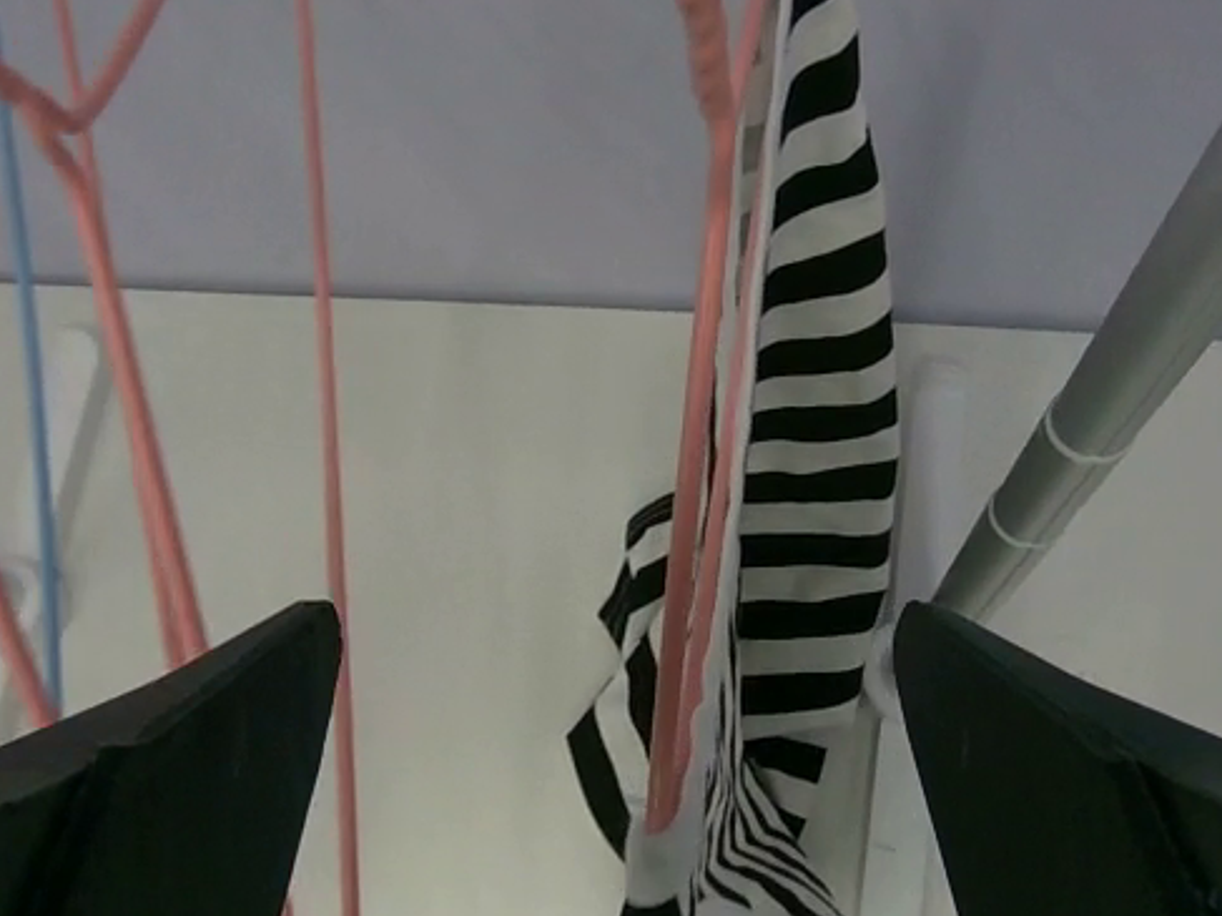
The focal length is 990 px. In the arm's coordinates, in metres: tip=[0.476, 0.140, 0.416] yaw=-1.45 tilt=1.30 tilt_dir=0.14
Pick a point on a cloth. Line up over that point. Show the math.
Cloth: at (728, 914)
Where the gripper would land: (697, 853)
Error right in the picture ~ 0.016 m
Error up in the picture ~ -0.036 m
Picture right, in the arm's axes = (cos(yaw), sin(yaw)) = (cos(-1.45), sin(-1.45)) = (0.121, -0.993)
Picture up, in the arm's axes = (-sin(yaw), cos(yaw)) = (0.993, 0.121)
Move = error right * picture right + error up * picture up = 0.016 * (0.121, -0.993) + (-0.036) * (0.993, 0.121) = (-0.034, -0.020) m
Target = tip + move = (0.476, 0.140) + (-0.034, -0.020) = (0.442, 0.120) m
Distance to move = sqrt((-0.034)**2 + (-0.020)**2) = 0.039 m
Lined up already (within 0.02 m)? 0.039 >= 0.02, so no
